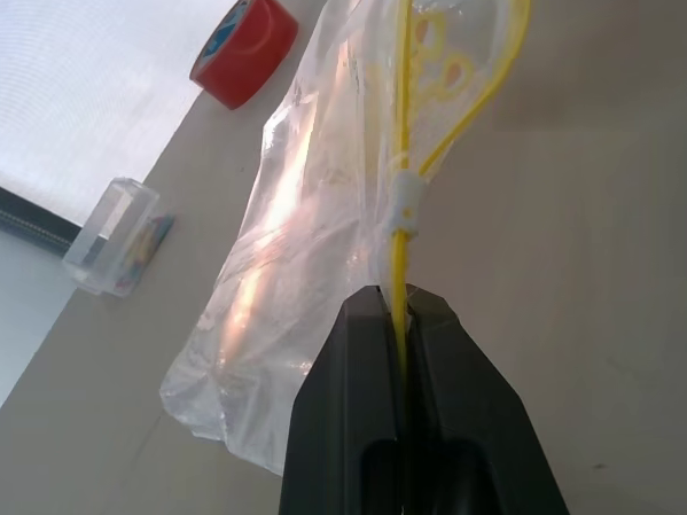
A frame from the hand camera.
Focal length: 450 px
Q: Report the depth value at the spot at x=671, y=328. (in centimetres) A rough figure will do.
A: about 9 cm
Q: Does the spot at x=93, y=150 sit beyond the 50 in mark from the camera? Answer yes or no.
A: no
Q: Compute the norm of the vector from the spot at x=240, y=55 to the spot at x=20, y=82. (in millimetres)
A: about 489 mm
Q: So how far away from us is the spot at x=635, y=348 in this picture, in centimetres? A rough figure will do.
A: about 10 cm
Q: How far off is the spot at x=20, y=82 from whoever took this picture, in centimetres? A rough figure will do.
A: about 69 cm
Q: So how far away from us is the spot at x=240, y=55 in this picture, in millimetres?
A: about 410 mm
